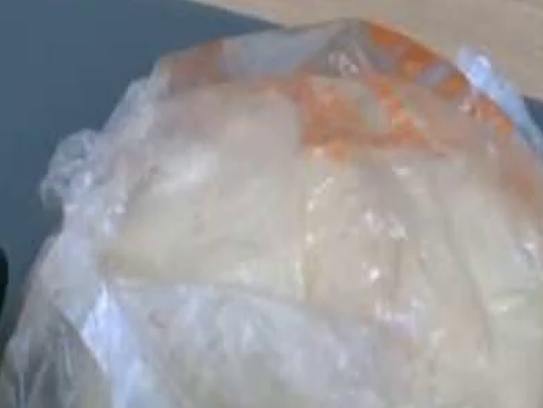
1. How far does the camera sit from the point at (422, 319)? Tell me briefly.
3.4 inches, roughly.
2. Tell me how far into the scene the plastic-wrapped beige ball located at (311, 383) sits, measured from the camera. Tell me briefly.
About 3.2 inches from the camera.
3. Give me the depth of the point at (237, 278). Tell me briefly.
Approximately 3.4 inches.
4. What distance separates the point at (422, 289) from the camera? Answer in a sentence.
The depth is 3.4 inches.
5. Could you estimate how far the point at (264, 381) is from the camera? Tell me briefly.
Approximately 3.2 inches.
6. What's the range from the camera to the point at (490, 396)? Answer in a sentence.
It's roughly 3.3 inches from the lens.
